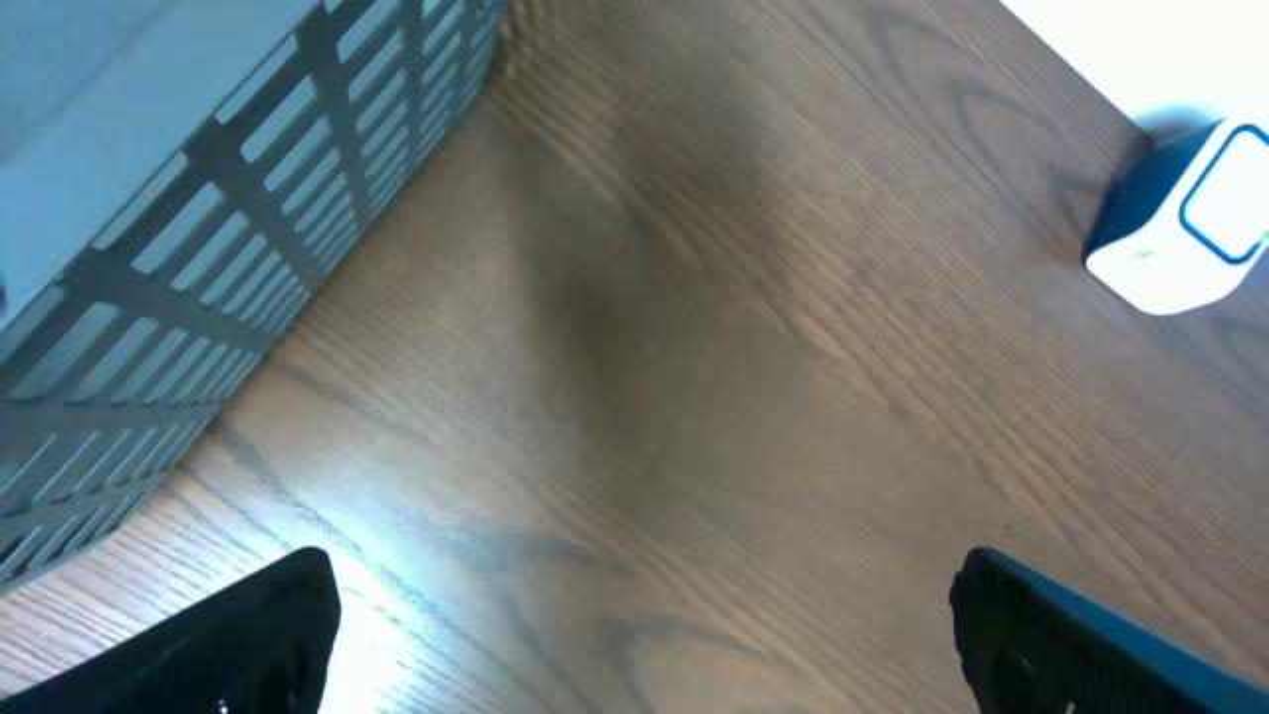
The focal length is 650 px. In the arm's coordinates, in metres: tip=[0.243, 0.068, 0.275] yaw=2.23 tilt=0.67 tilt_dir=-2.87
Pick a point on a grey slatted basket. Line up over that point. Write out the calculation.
Grey slatted basket: pixel (133, 346)
Where the gripper would land: (491, 490)
Error right in the image ≈ -0.115 m
Error up in the image ≈ 0.049 m
Image right, in the arm's axes = (cos(yaw), sin(yaw)) = (cos(2.23), sin(2.23)) = (-0.612, 0.790)
Image up, in the arm's axes = (-sin(yaw), cos(yaw)) = (-0.790, -0.612)
Move = error right · image right + error up · image up = -0.115 · (-0.612, 0.790) + 0.049 · (-0.790, -0.612) = (0.032, -0.121) m
Goal = tip + move = (0.243, 0.068) + (0.032, -0.121) = (0.275, -0.053) m
Length of the move = √(0.032² + (-0.121)²) = 0.125 m
Lined up already (within 0.02 m)? 0.125 ≥ 0.02, so no
